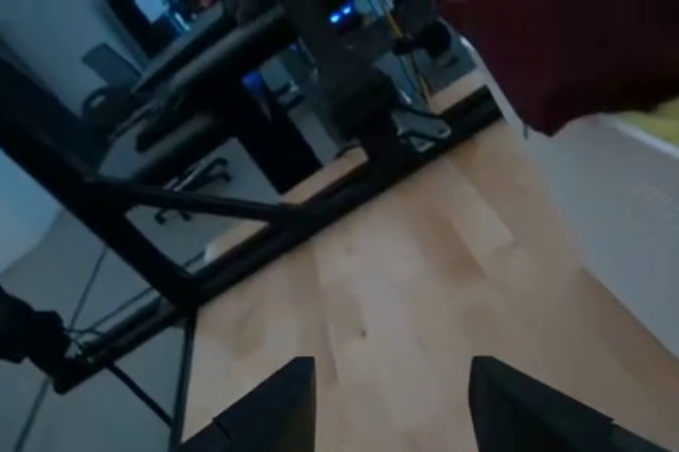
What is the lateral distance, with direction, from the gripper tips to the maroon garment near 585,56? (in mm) 71 to the right
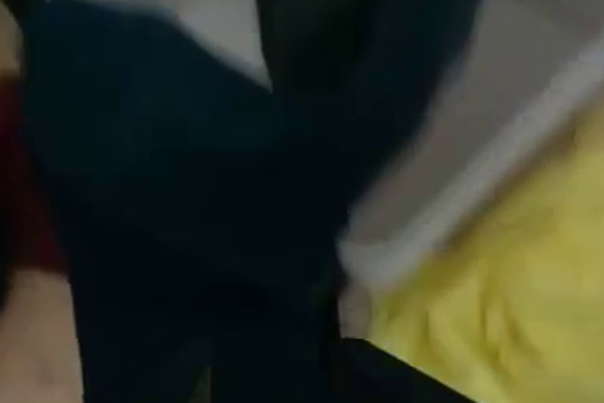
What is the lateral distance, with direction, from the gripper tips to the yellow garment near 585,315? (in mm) 197 to the right
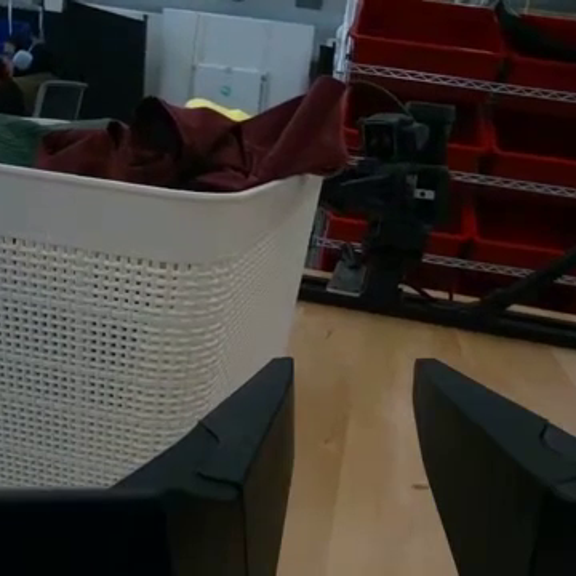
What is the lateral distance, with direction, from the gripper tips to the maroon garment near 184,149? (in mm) 79 to the left
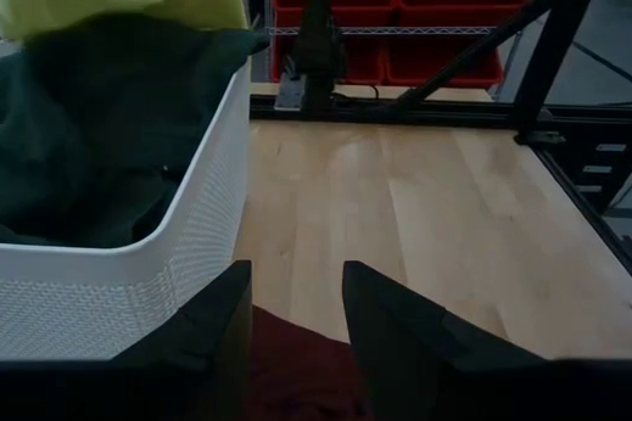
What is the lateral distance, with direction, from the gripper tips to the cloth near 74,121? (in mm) 172 to the left
